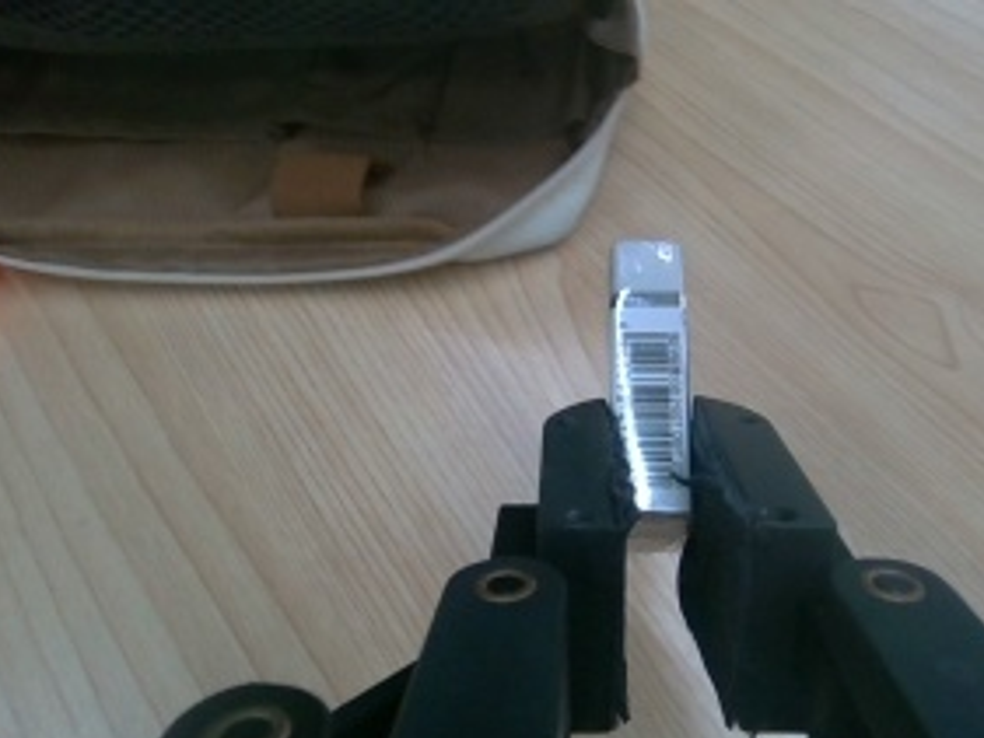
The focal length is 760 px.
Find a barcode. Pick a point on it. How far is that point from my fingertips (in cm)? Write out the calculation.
Where the fingertips would meet: pixel (643, 463), depth ≈ 11.2 cm
Barcode: pixel (653, 400), depth ≈ 9.6 cm
Ahead = object depth - fingertip depth = 9.6 - 11.2 = -1.6 cm
Right of the fingertips ≈ 0.0 cm
Down from the fingertips ≈ -0.9 cm
Total distance = √(ahead² + right² + down²) = √((-1.6)² + 0.0² + (-0.9)²) = 1.8 cm
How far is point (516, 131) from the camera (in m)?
0.211
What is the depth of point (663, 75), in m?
0.234
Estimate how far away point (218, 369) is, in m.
0.192
